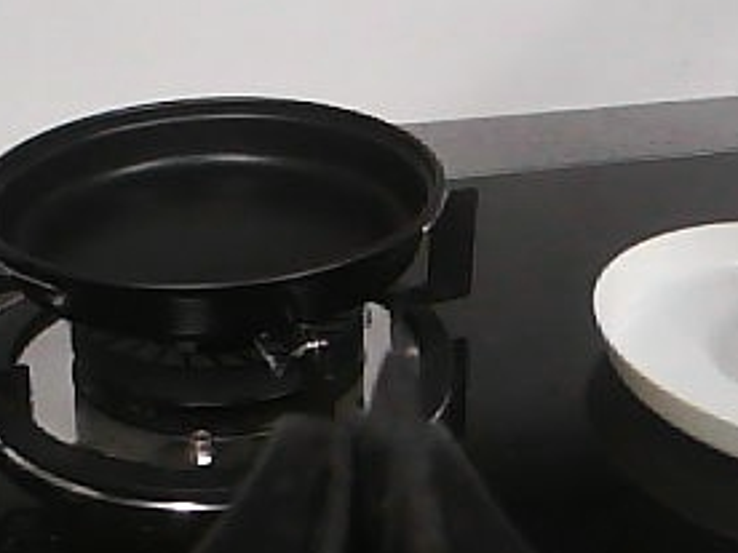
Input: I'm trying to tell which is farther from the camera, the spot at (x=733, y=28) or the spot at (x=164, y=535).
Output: The spot at (x=733, y=28)
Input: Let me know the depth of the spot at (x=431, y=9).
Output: Roughly 76.0 centimeters
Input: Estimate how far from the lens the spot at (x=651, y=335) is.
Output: Roughly 53.3 centimeters
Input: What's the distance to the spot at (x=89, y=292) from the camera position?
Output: Roughly 40.4 centimeters
